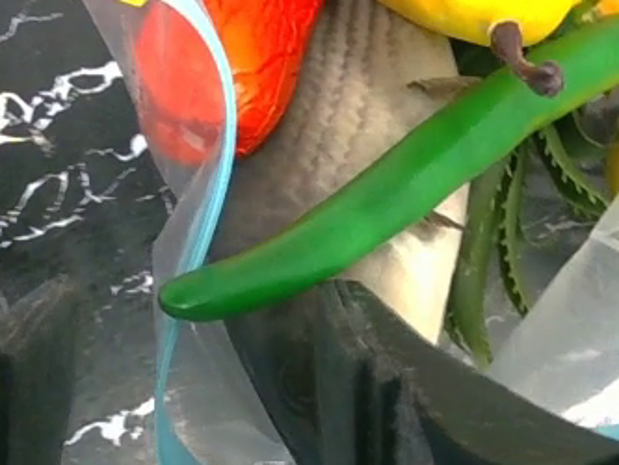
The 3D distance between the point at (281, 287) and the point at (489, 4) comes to 6 centimetres.
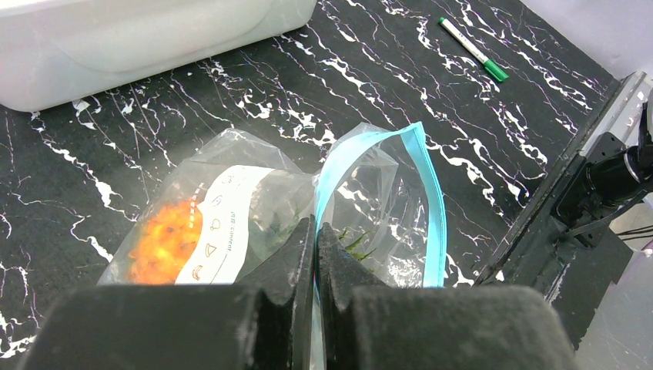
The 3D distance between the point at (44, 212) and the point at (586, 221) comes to 63 centimetres.
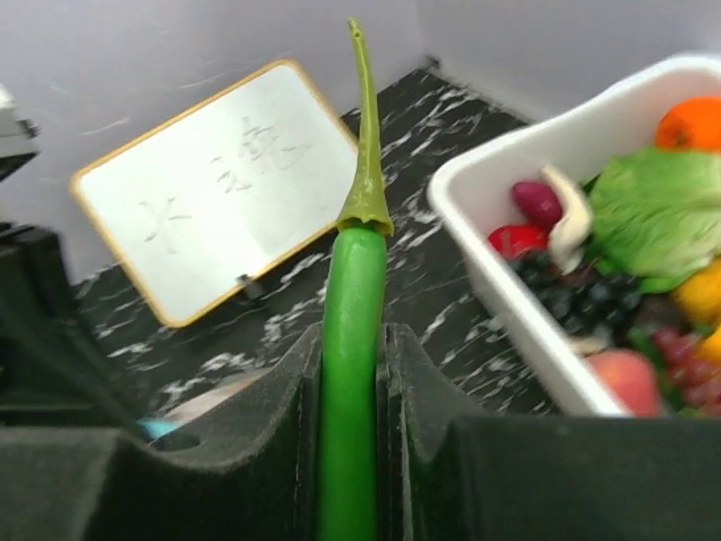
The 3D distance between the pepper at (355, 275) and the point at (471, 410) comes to 5 centimetres.
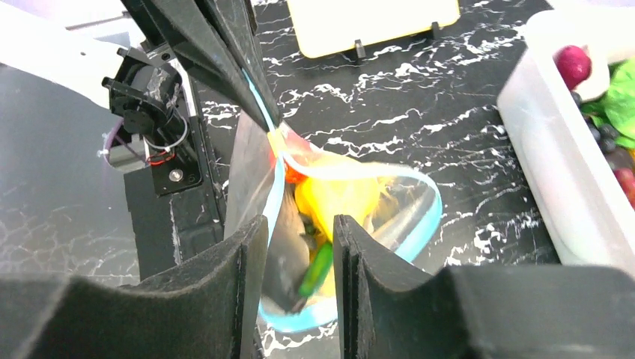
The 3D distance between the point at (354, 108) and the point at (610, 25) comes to 36 centimetres.
